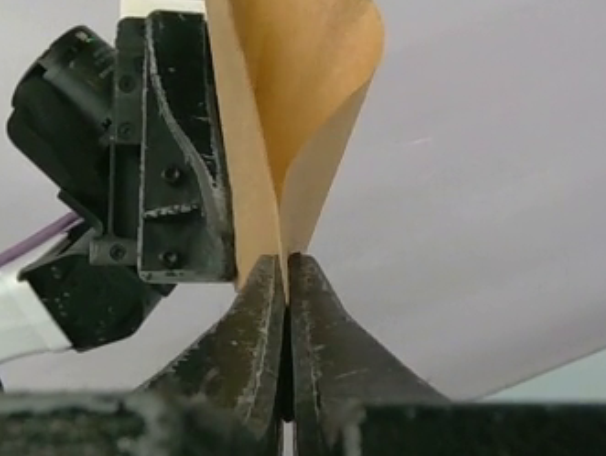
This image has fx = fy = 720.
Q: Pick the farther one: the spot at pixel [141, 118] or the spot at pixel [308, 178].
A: spot at pixel [141, 118]
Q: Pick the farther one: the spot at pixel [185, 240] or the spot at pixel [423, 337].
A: spot at pixel [423, 337]
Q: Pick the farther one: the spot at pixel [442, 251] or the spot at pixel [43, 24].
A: spot at pixel [442, 251]
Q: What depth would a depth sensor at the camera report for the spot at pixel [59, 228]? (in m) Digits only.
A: 0.417
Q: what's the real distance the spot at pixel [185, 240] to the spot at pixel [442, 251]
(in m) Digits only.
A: 0.683
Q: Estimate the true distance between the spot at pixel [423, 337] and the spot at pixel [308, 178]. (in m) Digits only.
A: 0.823
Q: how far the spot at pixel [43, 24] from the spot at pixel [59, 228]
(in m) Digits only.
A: 0.368
